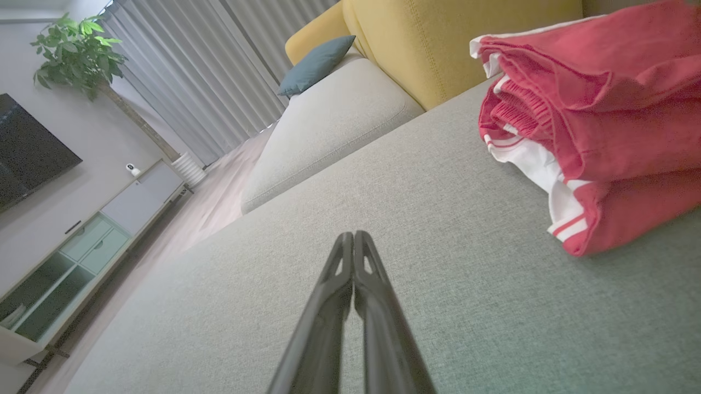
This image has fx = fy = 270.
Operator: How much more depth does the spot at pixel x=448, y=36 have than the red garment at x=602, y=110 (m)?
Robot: 0.35
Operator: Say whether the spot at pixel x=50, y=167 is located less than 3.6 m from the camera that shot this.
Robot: yes
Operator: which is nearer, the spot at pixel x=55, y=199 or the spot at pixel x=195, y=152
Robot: spot at pixel x=55, y=199
